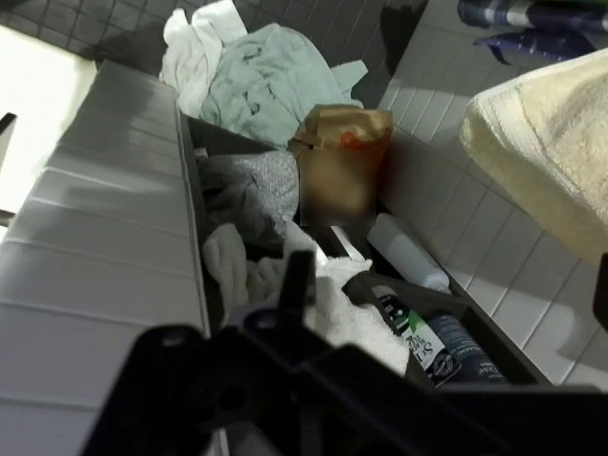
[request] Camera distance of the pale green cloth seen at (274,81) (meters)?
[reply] 1.118 m
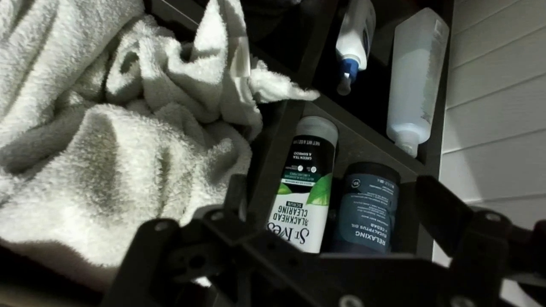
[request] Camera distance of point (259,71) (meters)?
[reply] 0.273 m
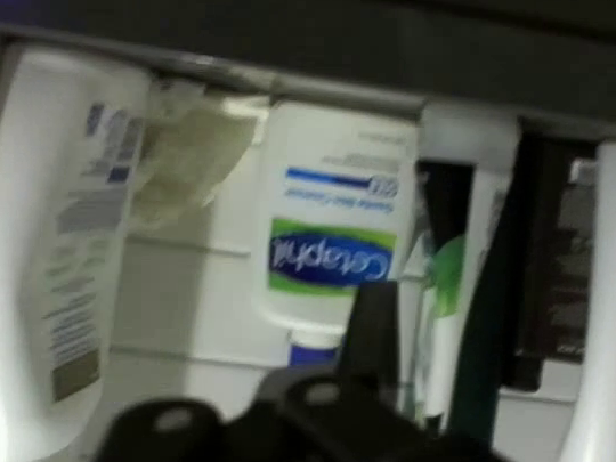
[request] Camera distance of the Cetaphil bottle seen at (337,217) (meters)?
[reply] 0.527 m
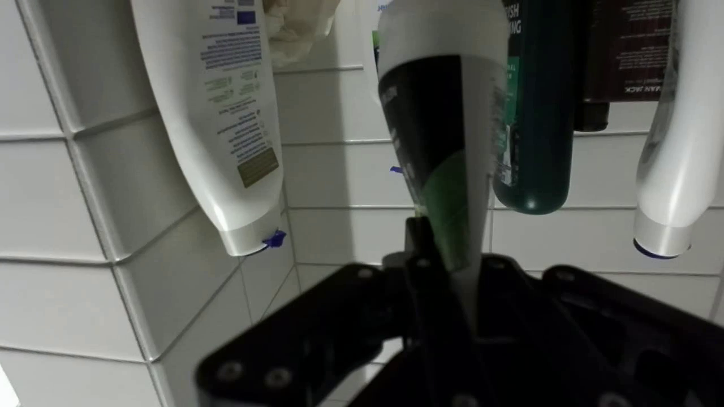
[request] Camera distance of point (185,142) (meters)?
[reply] 0.257 m
